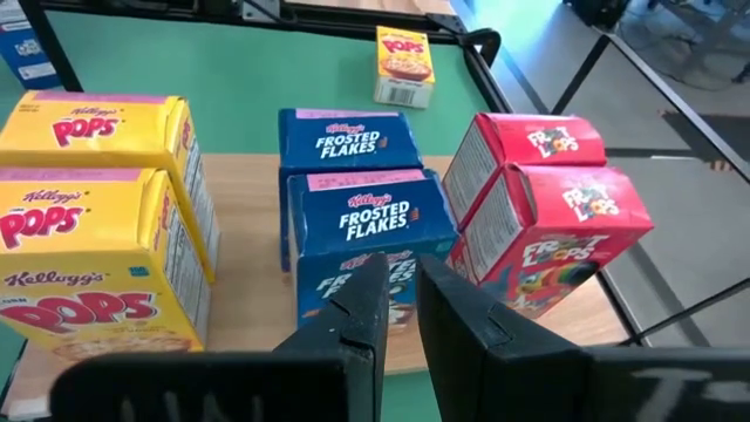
<question>Estimate the yellow box at <404, 87>'s real width, not how big it looks in the image. No need to be exact.</question>
<answer>approx. 7 cm</answer>
<question>Give me the direct distance from the yellow box at <404, 87> to the blue box at <366, 212>. No need to be exact.</question>
<answer>approx. 34 cm</answer>
<question>depth from camera for the yellow box at <404, 87>
No need to be exact.</question>
<answer>approx. 47 cm</answer>
